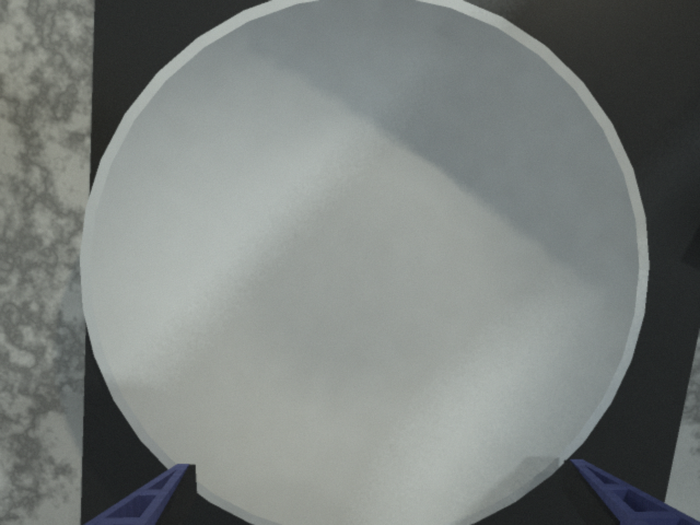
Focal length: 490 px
Q: How far must you still advance to be level with the bowl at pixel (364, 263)?
A: Roughly 0.039 meters.
Q: How far must you still advance to be level with the spot at pixel (646, 118)?
A: Roughly 0.045 meters.
Q: How far must you still advance to be level with the spot at pixel (487, 524)?
A: Roughly 0.042 meters.
Q: How far must you still advance to be level with the spot at pixel (489, 278)?
A: Roughly 0.039 meters.
Q: Tell me the sideways distance I'd have to cover to line up with the spot at pixel (489, 278).
A: 0.042 meters to the right.
Q: Left or right of the claw is the spot at pixel (487, 524)?
A: Right.
Q: In the wrist view, how should the gripper be shifted to sit in line with the bowl?
A: 0.003 meters to the left / 0.058 meters up.
Q: To line the hand up with the spot at pixel (646, 118), how far left or right, and how far up or down?
A: 0.097 meters to the right / 0.109 meters up.
